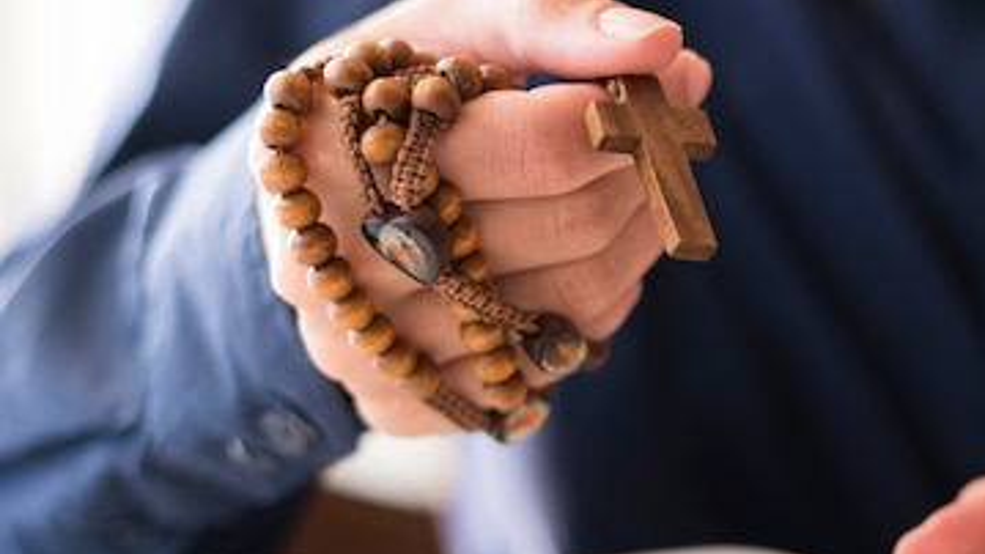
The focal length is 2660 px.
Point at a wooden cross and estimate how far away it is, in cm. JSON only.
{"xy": [659, 157], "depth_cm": 55.9}
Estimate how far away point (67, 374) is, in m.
0.752
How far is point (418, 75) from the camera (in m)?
0.579
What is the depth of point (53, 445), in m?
0.760
